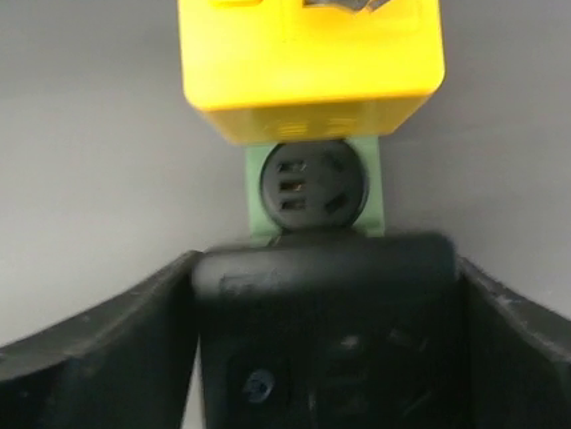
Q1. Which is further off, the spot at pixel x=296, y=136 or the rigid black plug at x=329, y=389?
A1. the spot at pixel x=296, y=136

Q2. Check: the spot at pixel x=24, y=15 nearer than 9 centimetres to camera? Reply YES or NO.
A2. NO

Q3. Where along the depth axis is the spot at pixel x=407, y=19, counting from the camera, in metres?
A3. 0.11 metres

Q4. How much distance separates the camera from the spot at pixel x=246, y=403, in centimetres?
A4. 11 centimetres

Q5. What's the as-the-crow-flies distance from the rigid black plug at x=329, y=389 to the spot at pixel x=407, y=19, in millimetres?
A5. 83 millimetres

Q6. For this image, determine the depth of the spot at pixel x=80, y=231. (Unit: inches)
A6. 8 inches

